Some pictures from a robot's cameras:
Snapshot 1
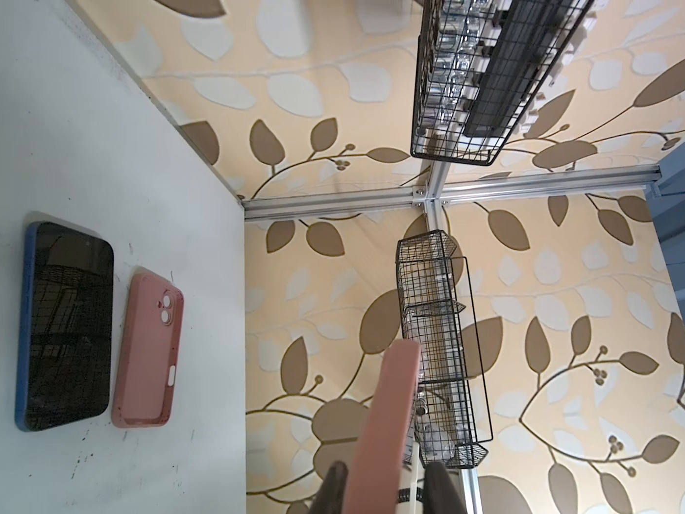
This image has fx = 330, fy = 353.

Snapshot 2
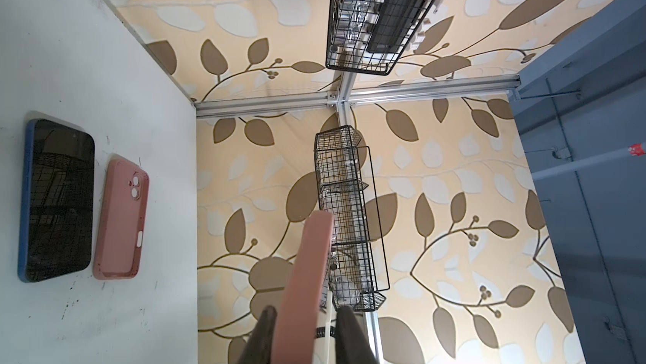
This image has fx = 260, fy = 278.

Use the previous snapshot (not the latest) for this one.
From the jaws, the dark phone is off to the left as seen in the photo.
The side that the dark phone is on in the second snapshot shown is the left.
